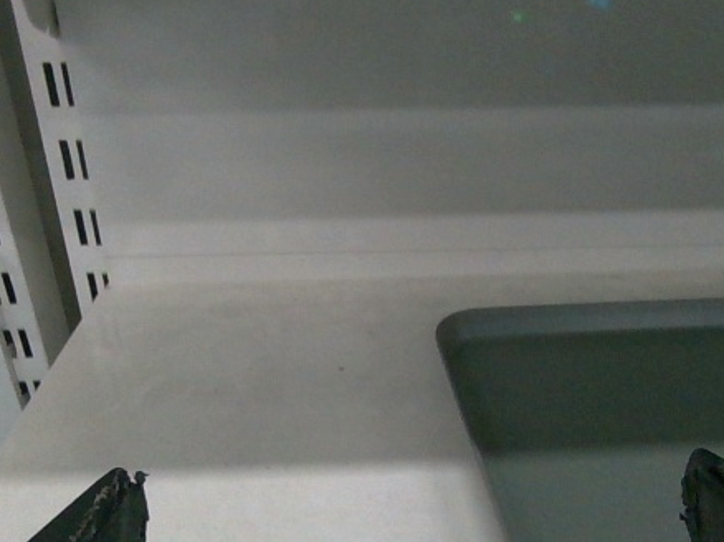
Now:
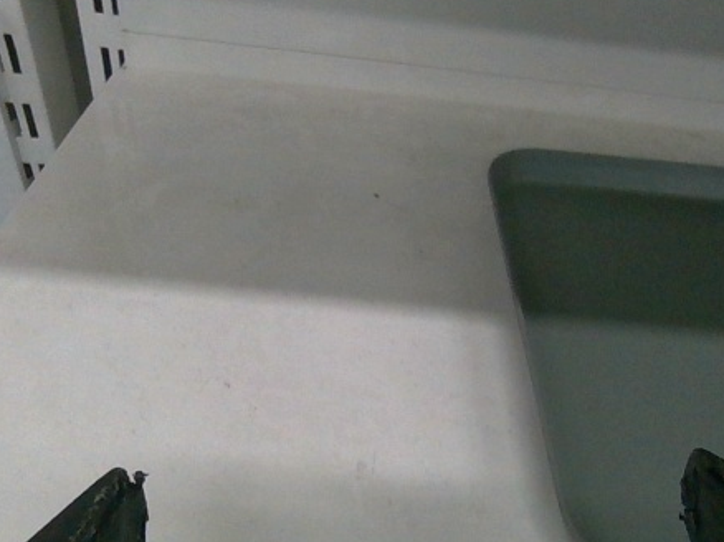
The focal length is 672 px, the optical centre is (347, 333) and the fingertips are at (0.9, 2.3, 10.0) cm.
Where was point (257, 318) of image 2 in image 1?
[243, 493]
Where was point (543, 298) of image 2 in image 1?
[498, 438]
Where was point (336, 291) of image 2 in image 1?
[313, 458]
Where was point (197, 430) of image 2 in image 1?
out of view
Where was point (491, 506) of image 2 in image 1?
out of view
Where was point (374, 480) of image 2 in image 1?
out of view
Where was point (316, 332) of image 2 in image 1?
[298, 499]
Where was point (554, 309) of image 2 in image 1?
[510, 447]
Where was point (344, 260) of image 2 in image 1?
[318, 429]
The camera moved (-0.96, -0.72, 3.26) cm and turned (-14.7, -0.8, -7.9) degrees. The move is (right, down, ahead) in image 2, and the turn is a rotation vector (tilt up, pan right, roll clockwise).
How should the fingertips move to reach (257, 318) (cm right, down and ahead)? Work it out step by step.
In image 1: (243, 493)
Lens distortion: small, but the shift is too small to rely on once the turn is undone
Depth: about 28.0 cm
Right of the camera = (x - centre x) * depth / focal length = (257 - 347) * 28.0 / 672 = -3.8 cm
Down from the camera = (y - centre y) * depth / focal length = (318 - 333) * 28.0 / 672 = -0.6 cm
From the fingertips = (right, down, depth) - fingertips = (-3.8, -0.6, 28.0) - (0.9, 2.3, 10.0) = (-4.7, -2.9, 18.0) cm
Would the fingertips close on that exact spot? no
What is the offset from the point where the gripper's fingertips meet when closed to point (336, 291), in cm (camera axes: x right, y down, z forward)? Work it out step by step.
In image 1: (313, 458)
Lens distortion: small
Without the rotation = (313, 458) rotated by (14.7, 0.8, 7.9) degrees = (318, 279)
Shift in x = 318 - 336 = -18 px
Pixels from centre = 318 - 347 = -29 px
Depth = (focal length * move right - pixels from centre * move ahead) / shift = (672 * (-0.96) - (-29) * 3.26) / (-18) = (-645.12 - (-94.54)) / (-18) = -550.58 / (-18) = 30.6 cm
Right of the camera = (x - centre x) * depth / focal length = (336 - 347) * 30.6 / 672 = -0.5 cm
Down from the camera = (y - centre y) * depth / focal length = (291 - 333) * 30.6 / 672 = -1.9 cm
From the fingertips = (right, down, depth) - fingertips = (-0.5, -1.9, 30.6) - (0.9, 2.3, 10.0) = (-1.4, -4.2, 20.6) cm
Would the fingertips close on that exact spot? no
